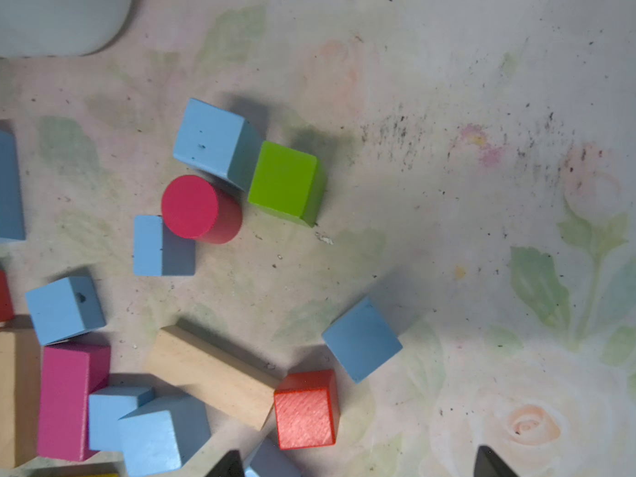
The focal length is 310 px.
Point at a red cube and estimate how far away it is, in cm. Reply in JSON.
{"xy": [306, 395], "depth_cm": 15.8}
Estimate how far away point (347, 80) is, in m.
0.181
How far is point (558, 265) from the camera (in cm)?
18.1
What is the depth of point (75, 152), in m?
0.188
